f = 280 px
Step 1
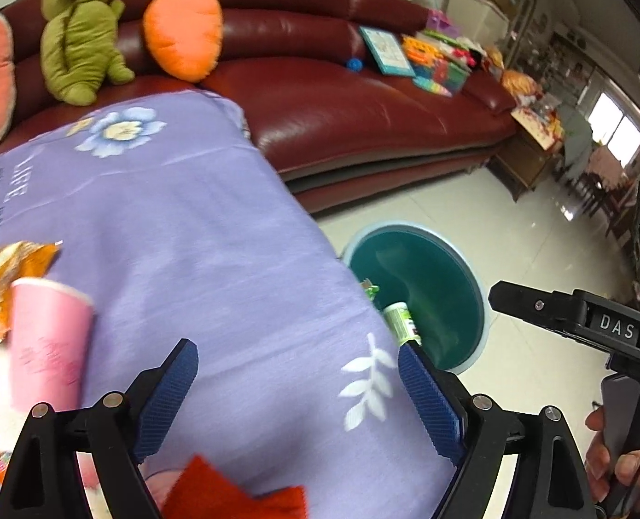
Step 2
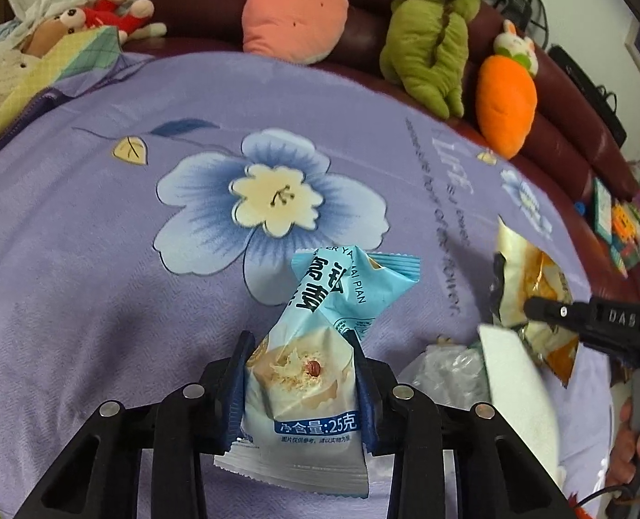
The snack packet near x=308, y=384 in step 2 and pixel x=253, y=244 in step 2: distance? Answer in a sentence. The distance of the snack packet near x=308, y=384 in step 2 from pixel x=253, y=244 in step 2 is about 0.104m.
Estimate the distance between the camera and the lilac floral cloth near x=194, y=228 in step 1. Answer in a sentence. The photo places the lilac floral cloth near x=194, y=228 in step 1 at a depth of 0.238m.
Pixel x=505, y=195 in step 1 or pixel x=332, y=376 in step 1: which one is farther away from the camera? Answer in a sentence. Comparing how far pixel x=505, y=195 in step 1 and pixel x=332, y=376 in step 1 are from the camera, the farther is pixel x=505, y=195 in step 1.
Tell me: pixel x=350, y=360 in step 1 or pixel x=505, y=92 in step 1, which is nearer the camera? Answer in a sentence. In the depth comparison of pixel x=350, y=360 in step 1 and pixel x=505, y=92 in step 1, the closer one is pixel x=350, y=360 in step 1.
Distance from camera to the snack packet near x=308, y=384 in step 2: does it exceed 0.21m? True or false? False
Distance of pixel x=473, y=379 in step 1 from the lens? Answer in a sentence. The distance between the lens and pixel x=473, y=379 in step 1 is 0.767m.
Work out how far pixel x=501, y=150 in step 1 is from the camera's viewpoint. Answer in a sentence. The distance between the lens and pixel x=501, y=150 in step 1 is 1.510m.
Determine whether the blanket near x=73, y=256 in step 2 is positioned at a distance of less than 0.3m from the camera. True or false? True
